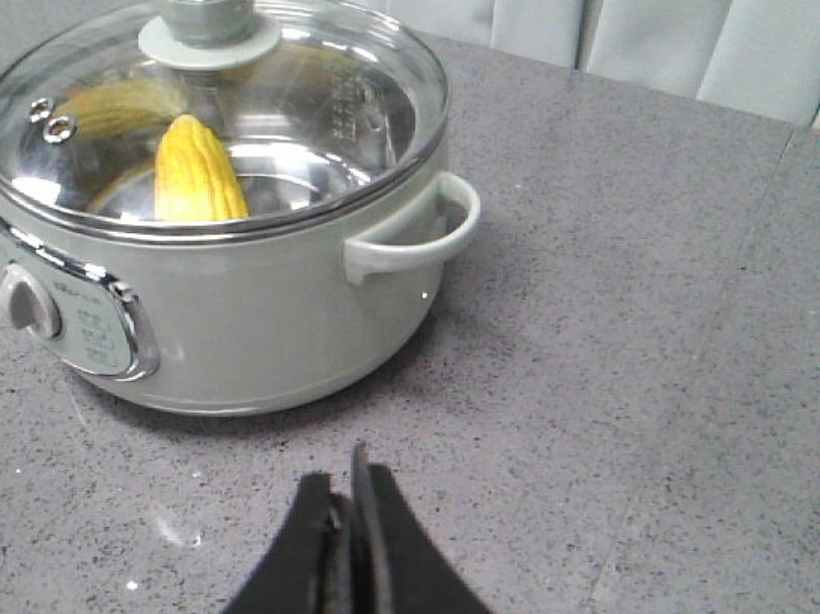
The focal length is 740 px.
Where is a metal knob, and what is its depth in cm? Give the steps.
Location: (206, 14)
Opposite edges: (161, 14), (252, 14)
Apparent size = 252 - 161 = 91 px
True size: about 4.1 cm
Depth = focal length * true size / apparent size = 740 * 4.1 / 91 = 33.3 cm
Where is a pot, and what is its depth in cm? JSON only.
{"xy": [259, 312], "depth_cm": 33.1}
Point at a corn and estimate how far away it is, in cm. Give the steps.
Location: (196, 182)
Opposite edges: (155, 168), (232, 168)
Apparent size = 232 - 155 = 77 px
True size: about 4.3 cm
Depth = focal length * true size / apparent size = 740 * 4.3 / 77 = 41.3 cm
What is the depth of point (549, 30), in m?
0.676
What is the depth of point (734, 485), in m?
0.372
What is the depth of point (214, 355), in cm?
34.5
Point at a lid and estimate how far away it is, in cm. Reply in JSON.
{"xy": [59, 142], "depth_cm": 39.2}
